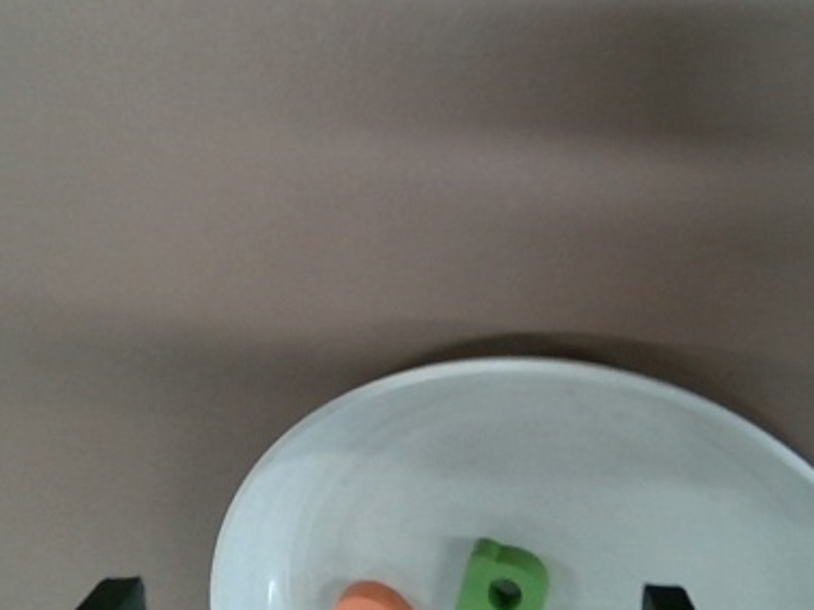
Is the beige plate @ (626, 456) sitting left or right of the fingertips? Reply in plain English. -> With respect to the fingers, the beige plate @ (626, 456) is located on the right.
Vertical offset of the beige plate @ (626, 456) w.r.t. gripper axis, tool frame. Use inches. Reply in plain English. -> The up/down move of the end effector in its own frame that lines it up with the beige plate @ (626, 456) is 0.4 in up.
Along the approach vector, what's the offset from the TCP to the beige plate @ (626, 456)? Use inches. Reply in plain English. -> Measured along the approach axis, the fingertips are short of the beige plate @ (626, 456) by 2.5 in.
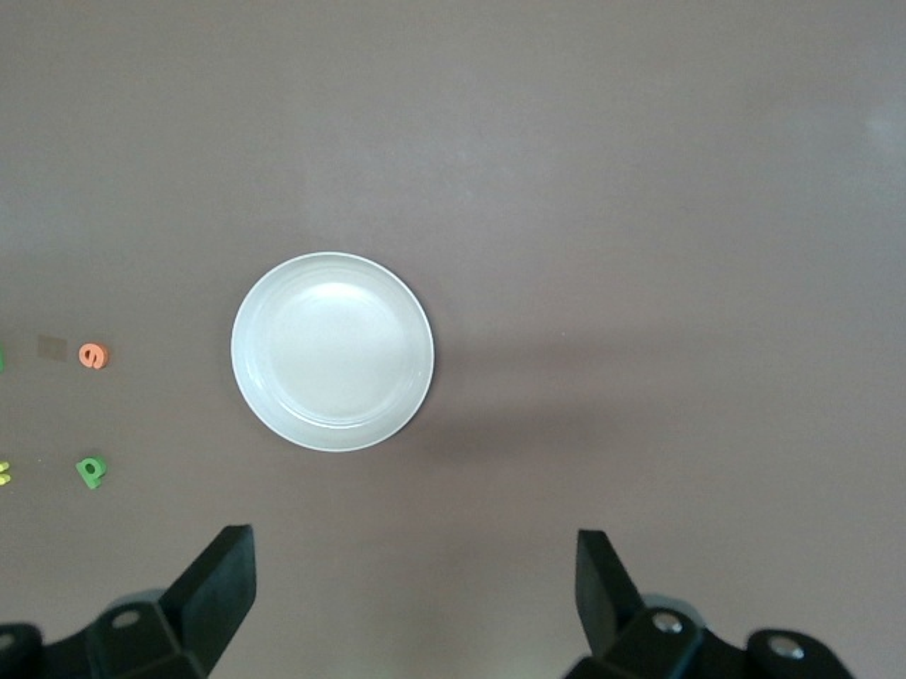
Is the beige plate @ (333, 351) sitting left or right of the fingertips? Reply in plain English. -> With respect to the fingers, the beige plate @ (333, 351) is located on the left.
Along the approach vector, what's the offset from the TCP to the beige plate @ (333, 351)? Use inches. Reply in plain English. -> Measured along the approach axis, the fingertips are short of the beige plate @ (333, 351) by 15.6 in.
